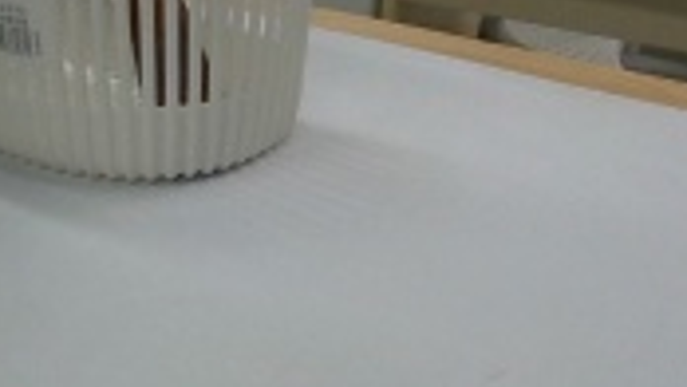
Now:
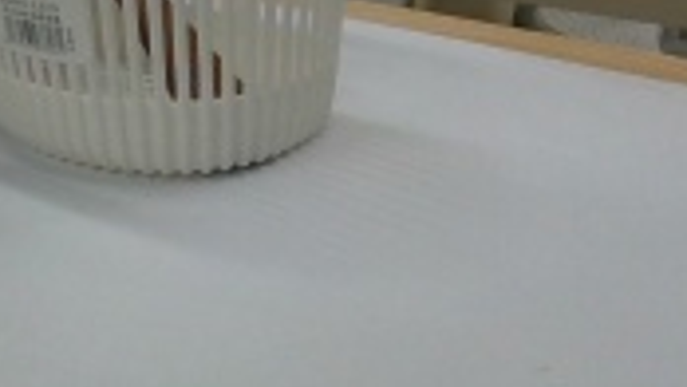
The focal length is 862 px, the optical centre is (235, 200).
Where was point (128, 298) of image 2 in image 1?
[91, 301]
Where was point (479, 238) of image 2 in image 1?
[440, 247]
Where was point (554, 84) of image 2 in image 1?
[516, 97]
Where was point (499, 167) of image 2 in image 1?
[460, 178]
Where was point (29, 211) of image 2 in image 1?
out of view
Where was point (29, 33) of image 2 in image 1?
out of view
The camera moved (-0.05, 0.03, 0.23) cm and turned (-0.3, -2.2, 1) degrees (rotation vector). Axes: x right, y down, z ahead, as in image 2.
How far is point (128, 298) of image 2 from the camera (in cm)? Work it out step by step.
In image 1: (91, 301)
Lens distortion: small
With the camera's turn undone = (91, 301) rotated by (0.3, 2.2, -1) degrees = (127, 298)
Parallax in x = 127 - 128 = -1 px, too small to triangulate
Estimated depth ≈ 25.0 cm
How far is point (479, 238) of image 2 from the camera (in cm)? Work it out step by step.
In image 1: (440, 247)
Lens distortion: small
With the camera's turn undone = (440, 247) rotated by (0.3, 2.2, -1) degrees = (476, 239)
Parallax in x = 476 - 479 = -3 px, too small to triangulate
Estimated depth ≈ 27.5 cm
